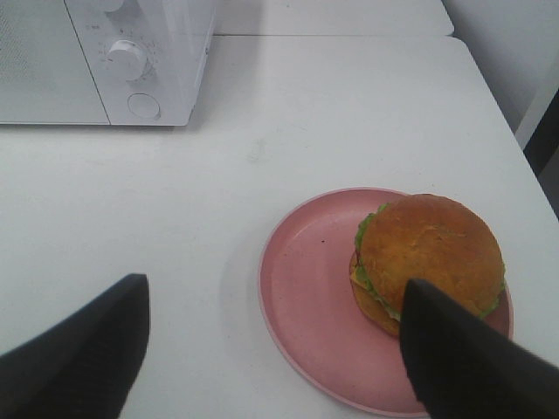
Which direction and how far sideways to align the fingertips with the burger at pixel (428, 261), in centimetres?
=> Right by 10.3 centimetres
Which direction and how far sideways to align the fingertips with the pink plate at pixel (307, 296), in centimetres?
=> Right by 2.8 centimetres
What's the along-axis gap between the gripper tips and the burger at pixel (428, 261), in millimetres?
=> About 157 millimetres
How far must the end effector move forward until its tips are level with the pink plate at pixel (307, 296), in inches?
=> About 8.7 inches
